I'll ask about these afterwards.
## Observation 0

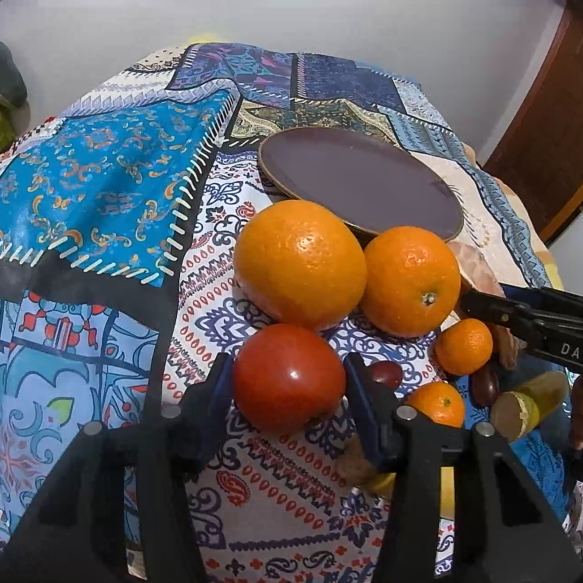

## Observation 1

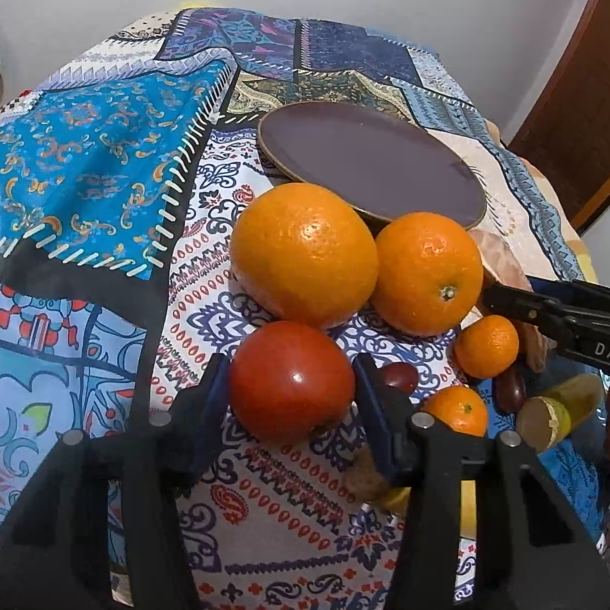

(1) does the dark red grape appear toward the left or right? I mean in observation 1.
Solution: right
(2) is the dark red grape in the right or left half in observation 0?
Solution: right
